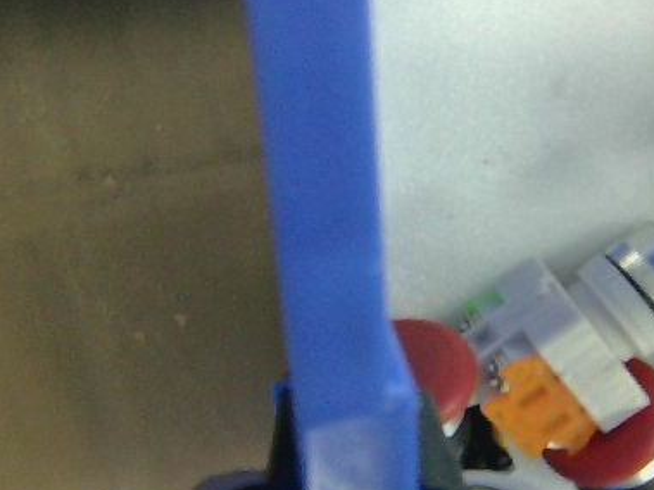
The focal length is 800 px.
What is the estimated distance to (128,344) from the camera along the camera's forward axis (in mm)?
255

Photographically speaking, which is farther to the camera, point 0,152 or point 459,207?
point 459,207

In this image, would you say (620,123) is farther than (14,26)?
Yes

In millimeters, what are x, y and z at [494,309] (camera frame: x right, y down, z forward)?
(52, 20, 255)

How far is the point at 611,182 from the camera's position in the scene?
0.833 feet

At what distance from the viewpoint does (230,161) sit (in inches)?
9.15

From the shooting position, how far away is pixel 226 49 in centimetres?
21.7

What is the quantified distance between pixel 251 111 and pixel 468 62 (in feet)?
0.209

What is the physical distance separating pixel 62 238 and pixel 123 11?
71 millimetres

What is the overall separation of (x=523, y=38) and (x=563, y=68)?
16 mm

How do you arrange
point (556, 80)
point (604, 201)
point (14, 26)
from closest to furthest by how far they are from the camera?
1. point (14, 26)
2. point (556, 80)
3. point (604, 201)

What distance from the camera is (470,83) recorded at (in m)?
0.231

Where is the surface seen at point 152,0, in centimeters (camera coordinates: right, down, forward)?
(-4.7, -6.6, 20.8)

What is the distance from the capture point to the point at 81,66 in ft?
0.699

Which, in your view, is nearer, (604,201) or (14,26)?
(14,26)

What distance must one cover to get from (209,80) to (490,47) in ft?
0.264

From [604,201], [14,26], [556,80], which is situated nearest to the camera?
[14,26]

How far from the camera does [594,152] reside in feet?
0.814

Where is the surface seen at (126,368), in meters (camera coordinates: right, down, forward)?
(-0.065, 0.040, 0.259)

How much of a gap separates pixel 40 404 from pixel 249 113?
0.120m

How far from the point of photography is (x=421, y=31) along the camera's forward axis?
222mm

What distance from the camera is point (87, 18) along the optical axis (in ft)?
0.680

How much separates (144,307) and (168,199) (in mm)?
38
